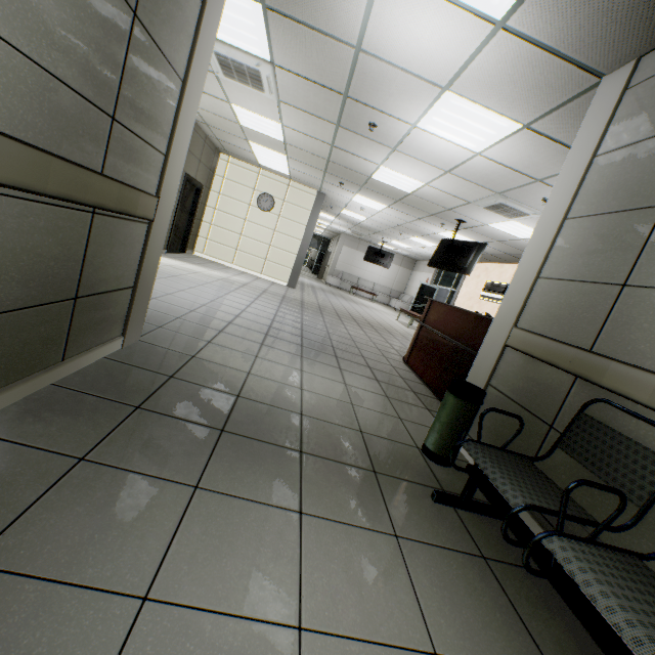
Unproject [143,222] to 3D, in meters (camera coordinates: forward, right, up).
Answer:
(2.31, -1.30, 0.74)

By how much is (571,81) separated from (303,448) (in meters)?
3.72

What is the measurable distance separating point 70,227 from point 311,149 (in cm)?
631

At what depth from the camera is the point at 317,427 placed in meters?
2.43

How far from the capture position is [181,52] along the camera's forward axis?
6.84ft

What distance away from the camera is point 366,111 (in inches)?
178

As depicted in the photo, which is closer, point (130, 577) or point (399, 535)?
point (130, 577)

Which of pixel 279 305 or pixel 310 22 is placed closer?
pixel 310 22

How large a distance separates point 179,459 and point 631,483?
2.17m

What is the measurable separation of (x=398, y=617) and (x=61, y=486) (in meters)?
1.38

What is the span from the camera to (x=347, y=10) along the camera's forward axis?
291 cm

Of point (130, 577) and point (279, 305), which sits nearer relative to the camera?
point (130, 577)

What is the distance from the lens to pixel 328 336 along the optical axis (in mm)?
5688

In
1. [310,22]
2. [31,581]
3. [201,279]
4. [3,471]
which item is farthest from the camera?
[201,279]

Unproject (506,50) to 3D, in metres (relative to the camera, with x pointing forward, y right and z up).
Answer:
(2.73, 1.49, 2.31)

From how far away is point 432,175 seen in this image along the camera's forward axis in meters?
5.97

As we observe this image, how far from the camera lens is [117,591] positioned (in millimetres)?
1002

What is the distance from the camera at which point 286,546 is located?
1360 millimetres

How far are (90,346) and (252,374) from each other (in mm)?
1228

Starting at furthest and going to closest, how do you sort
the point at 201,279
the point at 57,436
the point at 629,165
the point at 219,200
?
the point at 219,200 > the point at 201,279 > the point at 629,165 > the point at 57,436

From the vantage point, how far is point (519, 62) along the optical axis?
9.21ft

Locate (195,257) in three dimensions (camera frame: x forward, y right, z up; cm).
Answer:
(1023, -411, 219)

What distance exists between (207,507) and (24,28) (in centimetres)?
188
